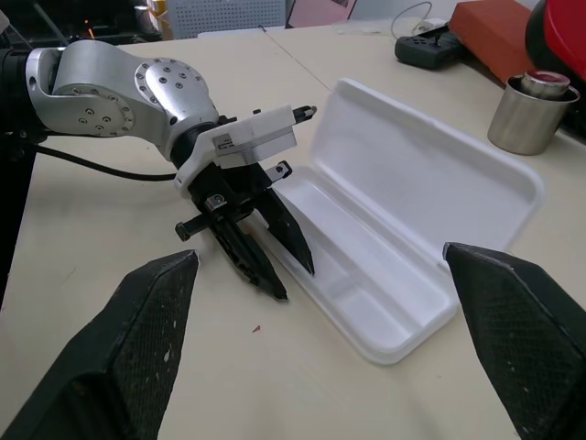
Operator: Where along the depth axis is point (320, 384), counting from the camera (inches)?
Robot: 8.9 inches.
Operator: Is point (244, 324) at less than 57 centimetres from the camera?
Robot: Yep.
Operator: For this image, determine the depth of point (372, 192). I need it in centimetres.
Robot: 31.7 centimetres.
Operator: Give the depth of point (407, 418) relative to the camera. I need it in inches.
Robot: 8.4 inches.
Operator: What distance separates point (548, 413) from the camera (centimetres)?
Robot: 6.3 centimetres.
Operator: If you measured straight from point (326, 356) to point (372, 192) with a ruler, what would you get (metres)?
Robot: 0.146 metres.
